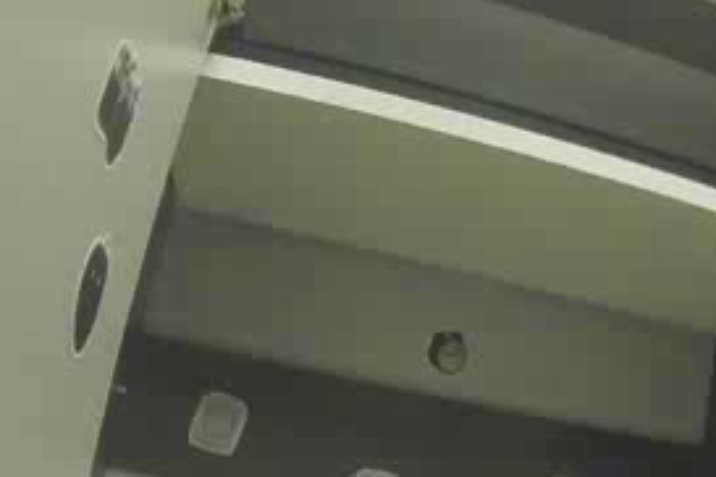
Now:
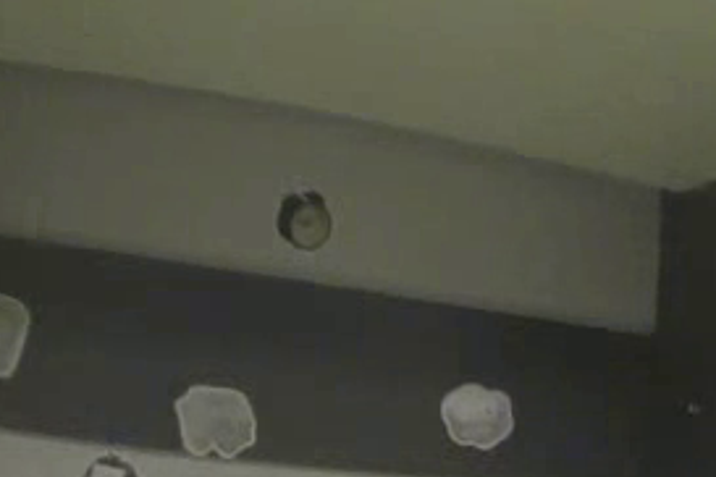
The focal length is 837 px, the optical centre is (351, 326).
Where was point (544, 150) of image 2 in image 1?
[626, 305]
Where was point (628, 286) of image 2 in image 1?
[685, 410]
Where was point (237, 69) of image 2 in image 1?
[410, 243]
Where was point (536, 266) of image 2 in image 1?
[614, 390]
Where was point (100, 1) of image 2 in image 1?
[324, 198]
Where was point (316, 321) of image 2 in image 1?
[453, 426]
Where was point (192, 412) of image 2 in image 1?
out of view
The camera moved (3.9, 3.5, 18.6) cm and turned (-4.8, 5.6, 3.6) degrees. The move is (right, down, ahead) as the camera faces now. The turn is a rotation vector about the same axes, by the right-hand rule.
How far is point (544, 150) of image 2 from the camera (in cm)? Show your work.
In image 1: (626, 305)
Lens distortion: too large to triangulate
Depth by eye ≈ 50.1 cm
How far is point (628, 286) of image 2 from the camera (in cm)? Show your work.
In image 1: (685, 410)
Lens distortion: too large to triangulate
Depth by eye ≈ 53.0 cm
